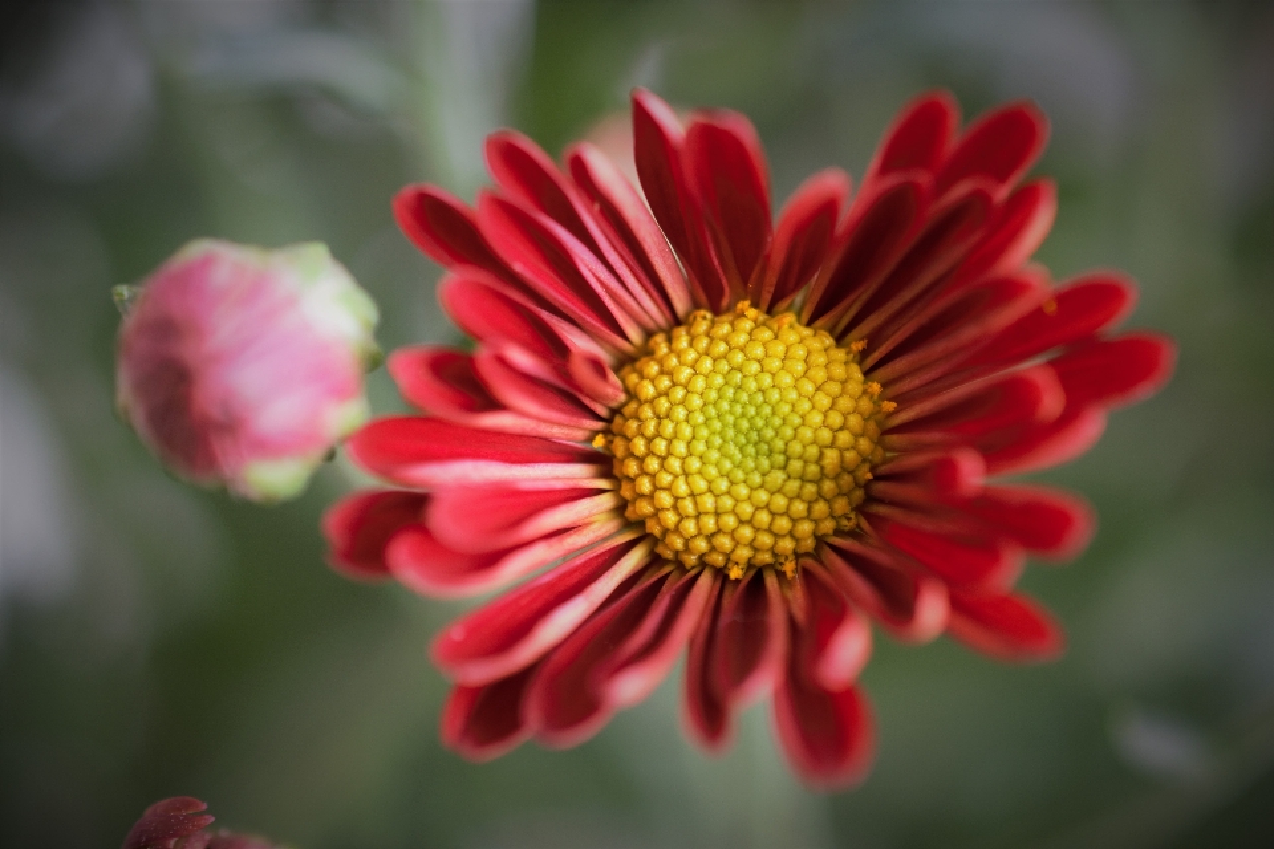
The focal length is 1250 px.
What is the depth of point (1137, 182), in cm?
10.5
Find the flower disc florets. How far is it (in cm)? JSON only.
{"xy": [745, 438], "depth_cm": 8.0}
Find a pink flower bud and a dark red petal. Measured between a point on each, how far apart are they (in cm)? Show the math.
Pink flower bud: at (246, 364), depth: about 6.8 cm
Dark red petal: at (463, 453), depth: about 7.4 cm
Offset in the image plane: about 1.2 cm
Depth offset = 7.4 - 6.8 = 0.6 cm
Straight-line distance = sqrt(offset in the image plane^2 + depth offset^2) = sqrt(1.2^2 + 0.6^2) = 1.3 cm
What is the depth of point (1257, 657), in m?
0.10
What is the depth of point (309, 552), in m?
0.11
